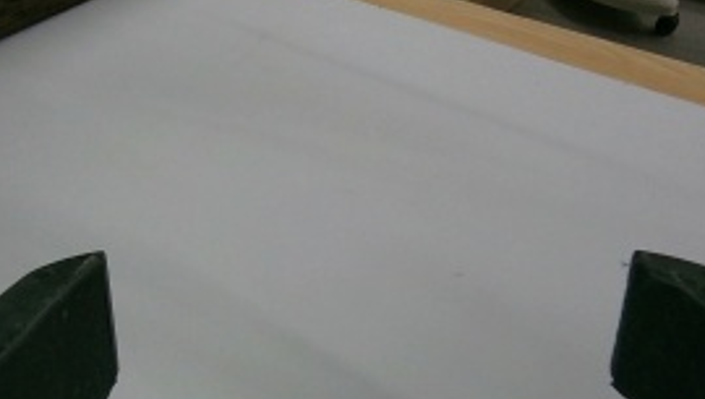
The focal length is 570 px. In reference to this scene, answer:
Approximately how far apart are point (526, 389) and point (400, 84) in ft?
0.76

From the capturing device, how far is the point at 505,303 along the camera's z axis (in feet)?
0.86

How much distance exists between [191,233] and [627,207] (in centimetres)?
23.1

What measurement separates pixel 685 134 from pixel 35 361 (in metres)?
0.39

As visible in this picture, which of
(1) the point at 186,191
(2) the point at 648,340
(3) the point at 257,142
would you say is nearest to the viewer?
(2) the point at 648,340

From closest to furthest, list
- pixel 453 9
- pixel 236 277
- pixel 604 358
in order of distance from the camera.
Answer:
pixel 604 358 → pixel 236 277 → pixel 453 9

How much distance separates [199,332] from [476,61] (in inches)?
11.16

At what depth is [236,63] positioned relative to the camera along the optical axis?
417 mm

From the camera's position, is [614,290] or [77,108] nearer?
[614,290]

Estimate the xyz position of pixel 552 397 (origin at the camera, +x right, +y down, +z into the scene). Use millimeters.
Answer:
(80, 80, 228)

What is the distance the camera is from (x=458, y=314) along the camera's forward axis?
0.26 meters

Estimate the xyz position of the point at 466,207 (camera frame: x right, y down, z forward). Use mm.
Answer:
(60, 5, 310)

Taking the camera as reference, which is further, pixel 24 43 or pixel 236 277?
pixel 24 43

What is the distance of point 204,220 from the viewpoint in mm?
298

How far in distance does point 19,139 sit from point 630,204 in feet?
1.19

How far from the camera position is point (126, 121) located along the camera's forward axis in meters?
0.36

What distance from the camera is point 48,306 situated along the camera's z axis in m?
0.07

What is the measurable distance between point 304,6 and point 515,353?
35.0cm

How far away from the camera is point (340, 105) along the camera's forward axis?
14.93 inches

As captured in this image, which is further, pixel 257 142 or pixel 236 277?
pixel 257 142

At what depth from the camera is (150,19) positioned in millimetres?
469

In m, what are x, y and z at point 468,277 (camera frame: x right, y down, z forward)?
(0.055, 0.038, 0.273)

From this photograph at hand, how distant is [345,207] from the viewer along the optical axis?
30.8cm
